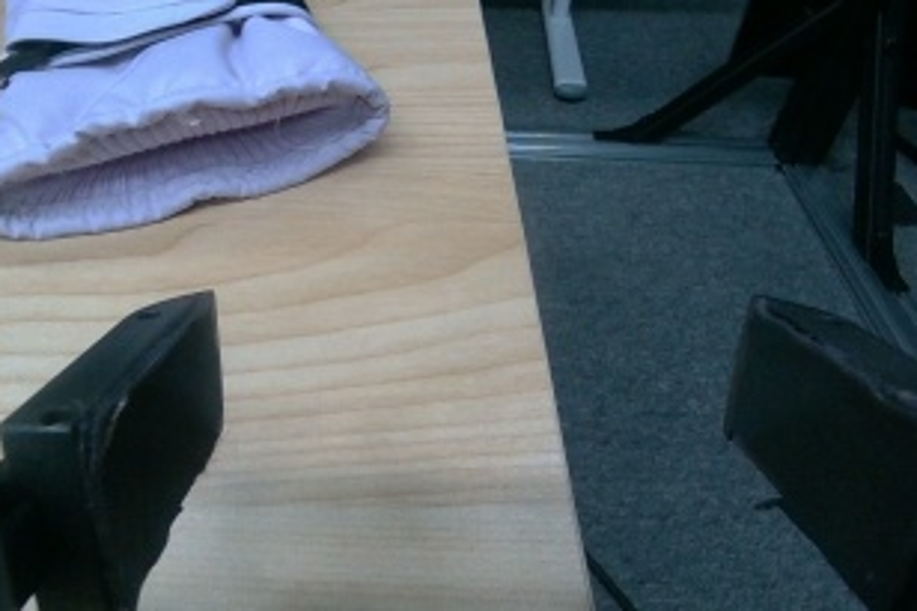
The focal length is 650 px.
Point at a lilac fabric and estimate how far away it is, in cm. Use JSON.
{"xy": [197, 99], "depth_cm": 17.0}
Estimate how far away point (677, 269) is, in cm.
106.3
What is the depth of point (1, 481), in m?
0.062
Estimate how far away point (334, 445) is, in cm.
13.7
